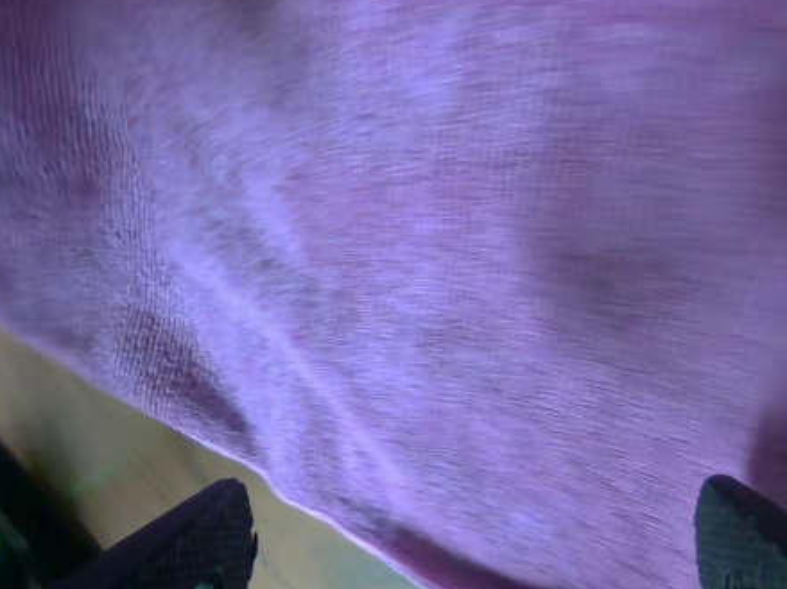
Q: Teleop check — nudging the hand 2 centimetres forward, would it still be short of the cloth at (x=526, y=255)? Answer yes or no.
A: yes
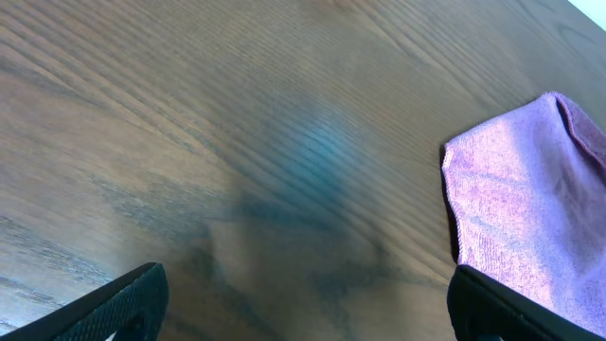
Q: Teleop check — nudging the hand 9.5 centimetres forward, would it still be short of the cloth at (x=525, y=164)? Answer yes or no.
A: yes
